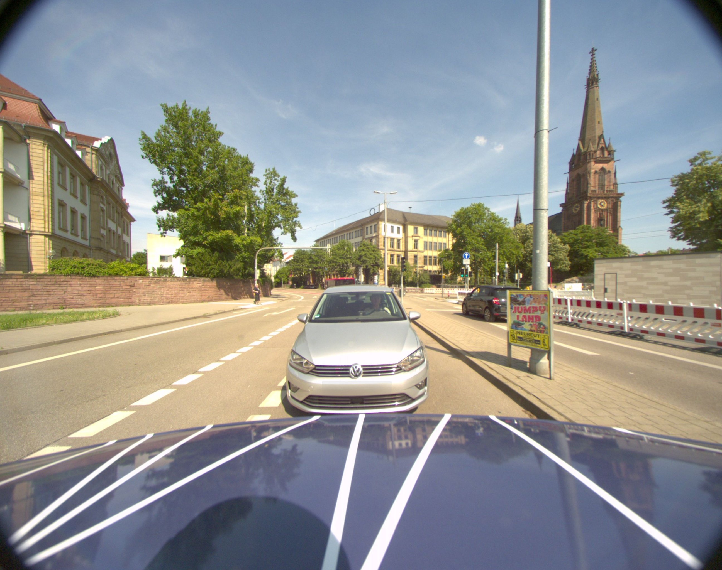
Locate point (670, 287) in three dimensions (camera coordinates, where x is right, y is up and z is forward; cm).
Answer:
(1317, 0, 1086)

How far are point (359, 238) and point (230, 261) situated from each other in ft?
183

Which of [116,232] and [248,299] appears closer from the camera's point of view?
[248,299]

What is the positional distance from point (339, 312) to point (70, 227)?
126 feet

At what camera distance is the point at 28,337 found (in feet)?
27.1

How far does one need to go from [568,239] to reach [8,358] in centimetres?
9538

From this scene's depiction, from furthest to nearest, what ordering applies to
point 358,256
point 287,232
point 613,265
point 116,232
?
point 358,256
point 116,232
point 287,232
point 613,265

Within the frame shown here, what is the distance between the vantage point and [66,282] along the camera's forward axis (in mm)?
15985

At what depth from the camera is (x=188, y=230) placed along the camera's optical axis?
2896 cm

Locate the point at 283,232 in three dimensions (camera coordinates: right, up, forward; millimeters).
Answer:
(-9089, 6423, 29310)

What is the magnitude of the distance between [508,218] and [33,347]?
2601 inches

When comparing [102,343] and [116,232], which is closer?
[102,343]

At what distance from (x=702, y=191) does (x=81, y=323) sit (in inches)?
2582

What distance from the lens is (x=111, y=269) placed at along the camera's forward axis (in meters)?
18.1

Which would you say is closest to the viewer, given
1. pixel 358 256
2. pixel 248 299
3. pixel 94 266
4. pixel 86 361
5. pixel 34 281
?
pixel 86 361

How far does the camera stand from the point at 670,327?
10.8 m

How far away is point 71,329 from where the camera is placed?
383 inches

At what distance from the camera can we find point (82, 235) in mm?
29883

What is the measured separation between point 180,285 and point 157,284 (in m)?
1.70

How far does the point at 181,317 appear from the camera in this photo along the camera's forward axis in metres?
13.6

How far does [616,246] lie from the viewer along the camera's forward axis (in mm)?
72083

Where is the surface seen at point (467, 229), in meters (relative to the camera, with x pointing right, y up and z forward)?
(23.40, 12.99, 56.49)

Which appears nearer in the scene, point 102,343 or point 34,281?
point 102,343
